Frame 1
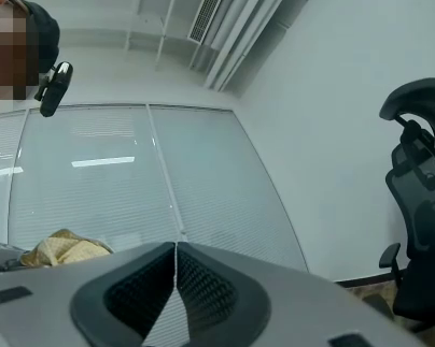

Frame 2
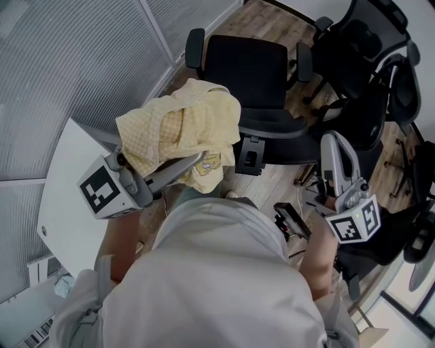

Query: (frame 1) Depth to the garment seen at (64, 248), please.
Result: 17 cm
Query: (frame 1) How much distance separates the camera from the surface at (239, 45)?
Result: 159 cm
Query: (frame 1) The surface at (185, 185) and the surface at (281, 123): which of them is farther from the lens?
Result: The surface at (281, 123)
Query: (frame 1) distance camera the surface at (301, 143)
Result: 157 cm
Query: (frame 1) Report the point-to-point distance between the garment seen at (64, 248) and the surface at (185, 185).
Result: 103 cm
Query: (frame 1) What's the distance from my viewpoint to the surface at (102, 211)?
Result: 81 cm
